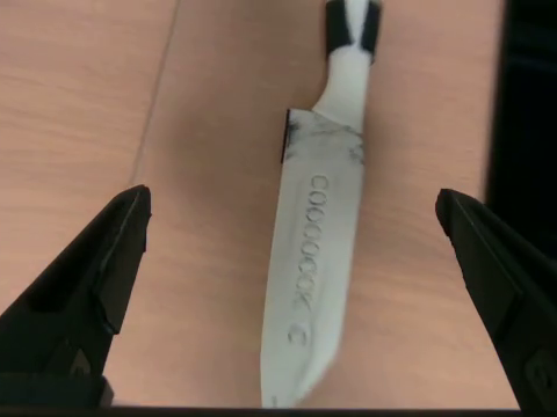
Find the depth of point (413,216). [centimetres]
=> Maybe 22.5 cm.
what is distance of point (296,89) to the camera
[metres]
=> I'd say 0.237 m.
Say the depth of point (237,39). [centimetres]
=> About 24.2 cm from the camera.
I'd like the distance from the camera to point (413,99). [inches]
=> That's 9.4 in.
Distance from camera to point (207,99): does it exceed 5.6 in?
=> Yes
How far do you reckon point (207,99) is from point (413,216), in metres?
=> Roughly 0.143 m in a straight line.
